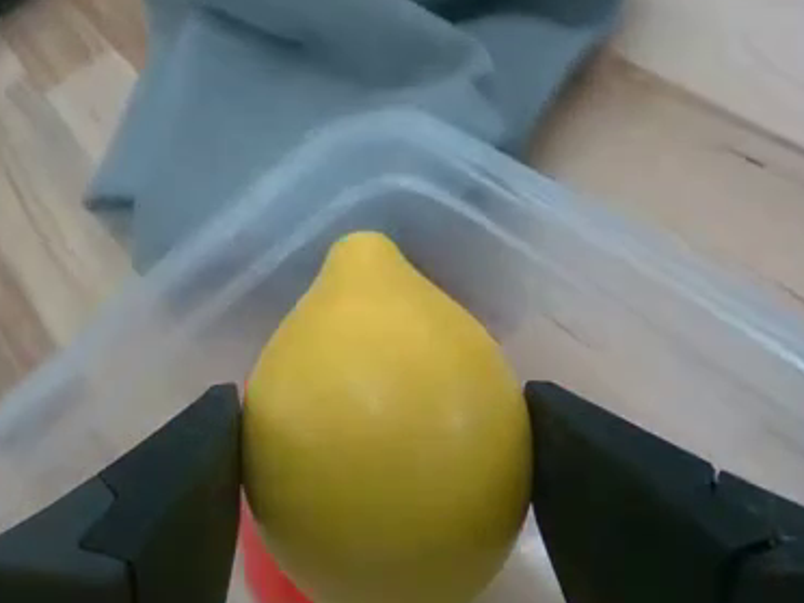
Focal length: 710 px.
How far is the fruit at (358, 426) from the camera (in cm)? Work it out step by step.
Real size ≈ 4.4 cm
Endpoints: (268, 343), (503, 561)
Size in the image = √((503 − 268)² + (561 − 343)²) = 321 px
Distance = focal length × real size ÷ size in the image = 710 × 4.4 ÷ 321 = 9.7 cm
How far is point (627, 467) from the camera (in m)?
0.07
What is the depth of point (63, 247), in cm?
29.6
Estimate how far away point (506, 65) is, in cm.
23.3
